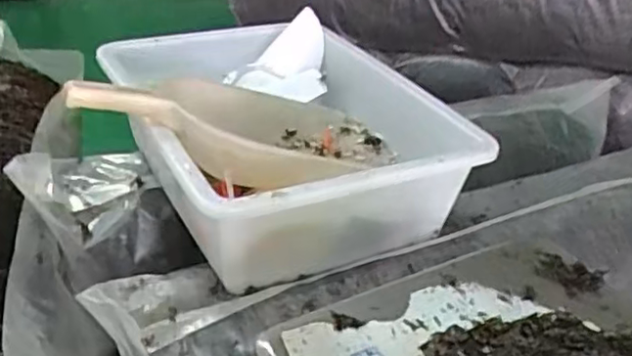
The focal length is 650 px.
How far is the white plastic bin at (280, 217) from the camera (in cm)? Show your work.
Edges: (138, 146), (500, 146)
Actual span ~ 37.6 cm
Apparent span = 500 - 138 = 362 px
Depth = focal length * actual span / apparent span = 650 * 37.6 / 362 = 67.5 cm
